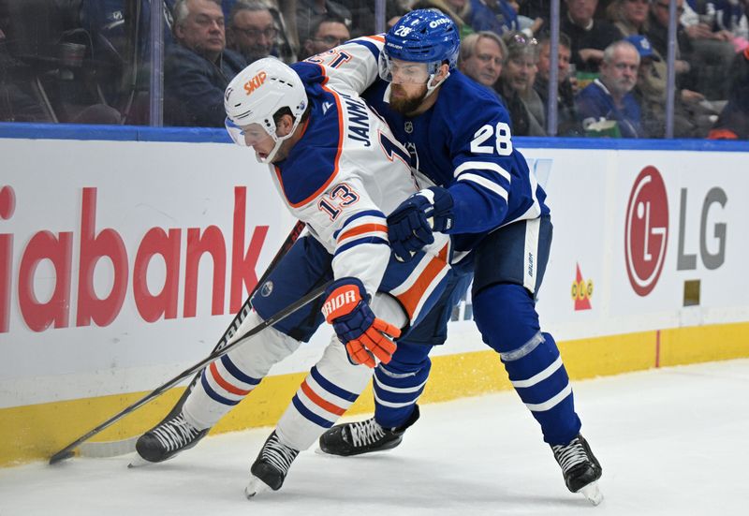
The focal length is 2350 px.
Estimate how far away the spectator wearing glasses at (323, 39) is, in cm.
775.4
